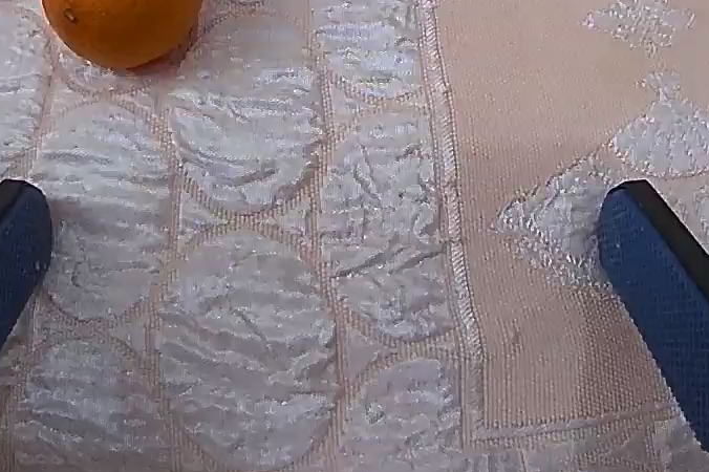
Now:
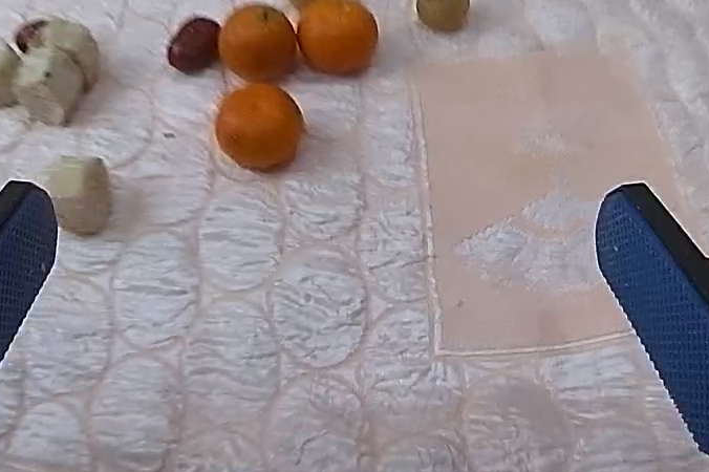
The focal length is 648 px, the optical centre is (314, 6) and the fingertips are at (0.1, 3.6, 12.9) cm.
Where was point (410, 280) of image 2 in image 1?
[419, 294]
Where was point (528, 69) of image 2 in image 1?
out of view
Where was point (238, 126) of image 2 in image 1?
out of view
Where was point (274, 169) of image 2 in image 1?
[154, 67]
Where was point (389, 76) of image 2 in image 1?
out of view
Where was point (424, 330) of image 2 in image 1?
[448, 397]
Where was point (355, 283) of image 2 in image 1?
[312, 307]
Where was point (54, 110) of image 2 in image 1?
out of view
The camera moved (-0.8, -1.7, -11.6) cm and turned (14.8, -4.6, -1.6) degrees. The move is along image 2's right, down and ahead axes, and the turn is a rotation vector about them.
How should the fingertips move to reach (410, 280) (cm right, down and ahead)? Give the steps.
Match in image 1: (419, 294)
Lens distortion: large, but it has little effect on this depth
With the camera's turn undone = (419, 294) rotated by (-14.8, 4.6, 1.6) degrees = (485, 539)
Disparity in y = 539 - 280 = 259 px
Pixels from centre = 539 - 6 = 533 px
Depth = (focal length × move down - pixels from centre × move ahead) / disparity = (648 × (-1.7) - 533 × (-11.6)) / 259 = (-1101.6 - (-6182.8)) / 259 = 5081.2 / 259 = 19.6 cm
Right of the camera ≈ 3.1 cm
Down from the camera ≈ 8.9 cm
Offset = (right, down, depth) - fingertips = (3.1, 8.9, 19.6) - (0.1, 3.6, 12.9) = (3.0, 5.3, 6.7) cm
Would the fingertips close on that exact spot? no
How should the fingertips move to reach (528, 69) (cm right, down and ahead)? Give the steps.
Match in image 1: out of view, so can't triangulate
Depth ≈ 27.3 cm
Right of the camera ≈ 9.4 cm
Down from the camera ≈ 2.8 cm
Offset = (right, down, depth) - fingertips = (9.4, 2.8, 27.3) - (0.1, 3.6, 12.9) = (9.3, -0.8, 14.4) cm
Would the fingertips close on that exact spot? no
